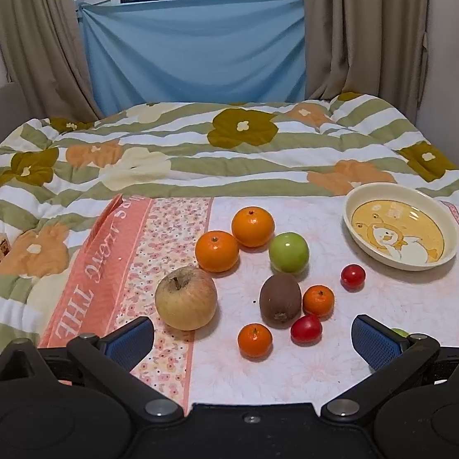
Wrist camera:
Do you know how wide the green apple near (288, 250) is in mm?

50

distance camera the green apple near (288, 250)
[mm]

379

